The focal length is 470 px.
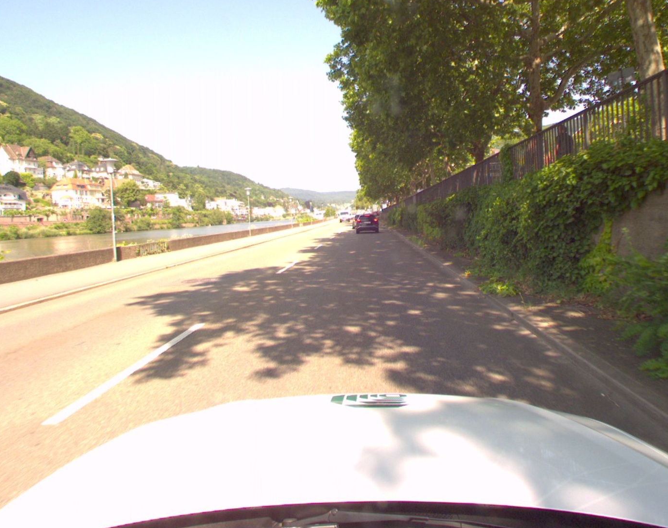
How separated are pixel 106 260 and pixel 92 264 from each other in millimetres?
883

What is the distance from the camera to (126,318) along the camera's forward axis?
26.0 feet

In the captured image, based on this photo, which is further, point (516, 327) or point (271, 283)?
point (271, 283)

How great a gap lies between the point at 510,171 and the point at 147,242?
1966 centimetres

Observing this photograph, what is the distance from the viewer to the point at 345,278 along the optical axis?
11004 millimetres

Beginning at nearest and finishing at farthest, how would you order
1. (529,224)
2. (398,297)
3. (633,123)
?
1. (633,123)
2. (529,224)
3. (398,297)

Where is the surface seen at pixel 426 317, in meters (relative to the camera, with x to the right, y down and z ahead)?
(1.38, 0.75, 6.89)

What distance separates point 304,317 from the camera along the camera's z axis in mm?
7150

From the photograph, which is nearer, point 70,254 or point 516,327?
point 516,327

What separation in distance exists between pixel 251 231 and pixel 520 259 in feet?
110

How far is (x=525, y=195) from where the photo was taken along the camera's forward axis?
7224 mm

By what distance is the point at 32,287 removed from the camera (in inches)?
496

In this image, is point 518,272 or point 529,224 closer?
point 529,224

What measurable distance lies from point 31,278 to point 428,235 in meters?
16.0

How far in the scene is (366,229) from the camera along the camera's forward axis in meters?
36.1

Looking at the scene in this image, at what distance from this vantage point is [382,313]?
717cm

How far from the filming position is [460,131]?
54.5ft

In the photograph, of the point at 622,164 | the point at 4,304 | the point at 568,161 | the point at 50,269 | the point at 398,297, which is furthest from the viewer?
the point at 50,269

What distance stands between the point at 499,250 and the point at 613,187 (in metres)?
3.88

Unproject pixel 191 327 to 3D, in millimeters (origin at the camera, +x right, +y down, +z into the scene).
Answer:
(-1931, 831, 6722)

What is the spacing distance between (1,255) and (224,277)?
306 inches

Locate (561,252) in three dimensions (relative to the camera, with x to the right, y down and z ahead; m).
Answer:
(3.55, -0.19, 7.08)

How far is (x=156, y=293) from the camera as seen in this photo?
10.4 metres
